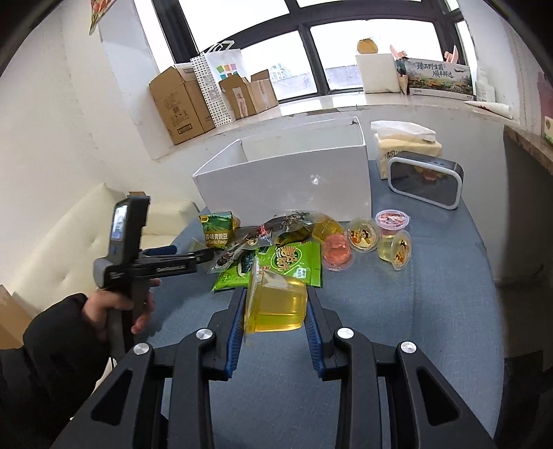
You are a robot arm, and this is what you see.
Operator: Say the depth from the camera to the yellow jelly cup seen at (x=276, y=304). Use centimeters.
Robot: Depth: 10.6cm.
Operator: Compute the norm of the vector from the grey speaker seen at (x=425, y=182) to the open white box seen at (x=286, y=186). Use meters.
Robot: Looks like 0.227m.
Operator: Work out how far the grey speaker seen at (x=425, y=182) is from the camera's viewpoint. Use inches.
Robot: It's 10.5in away.
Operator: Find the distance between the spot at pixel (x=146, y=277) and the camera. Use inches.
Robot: Maybe 8.4in.
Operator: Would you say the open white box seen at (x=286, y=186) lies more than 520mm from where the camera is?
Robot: Nope.
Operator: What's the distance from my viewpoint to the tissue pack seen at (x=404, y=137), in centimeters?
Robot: 30.2cm.
